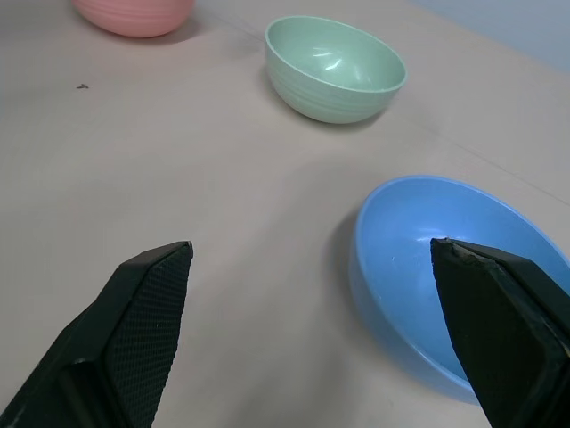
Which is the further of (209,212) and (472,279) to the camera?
(209,212)

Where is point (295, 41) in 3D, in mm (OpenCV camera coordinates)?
(15, -168, 340)

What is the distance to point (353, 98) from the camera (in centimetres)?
28.4

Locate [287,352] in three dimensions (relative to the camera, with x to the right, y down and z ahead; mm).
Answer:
(4, 73, 185)

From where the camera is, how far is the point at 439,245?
0.317 feet

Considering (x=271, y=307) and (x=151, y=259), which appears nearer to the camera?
(x=151, y=259)

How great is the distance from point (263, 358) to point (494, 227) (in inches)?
6.92

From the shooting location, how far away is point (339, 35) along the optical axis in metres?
0.353

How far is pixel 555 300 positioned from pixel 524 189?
1.089 ft

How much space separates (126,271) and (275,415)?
0.125m

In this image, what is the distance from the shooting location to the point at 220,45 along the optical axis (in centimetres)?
38.2

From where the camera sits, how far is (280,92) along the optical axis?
308 millimetres

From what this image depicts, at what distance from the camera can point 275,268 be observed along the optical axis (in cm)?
21.6

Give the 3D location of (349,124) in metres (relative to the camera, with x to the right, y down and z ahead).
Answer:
(0.066, -0.085, 0.335)

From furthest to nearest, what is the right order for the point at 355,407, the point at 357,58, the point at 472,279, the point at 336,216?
1. the point at 357,58
2. the point at 336,216
3. the point at 355,407
4. the point at 472,279

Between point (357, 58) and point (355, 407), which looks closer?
point (355, 407)

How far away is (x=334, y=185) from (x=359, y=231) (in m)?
0.089

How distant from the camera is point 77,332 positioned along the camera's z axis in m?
0.061

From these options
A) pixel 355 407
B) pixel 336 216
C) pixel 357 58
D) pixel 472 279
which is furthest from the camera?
pixel 357 58

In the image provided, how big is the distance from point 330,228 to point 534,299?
0.598 feet

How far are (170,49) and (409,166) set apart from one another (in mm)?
260

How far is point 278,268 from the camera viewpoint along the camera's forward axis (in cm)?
21.7

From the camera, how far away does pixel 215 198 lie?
0.792 ft
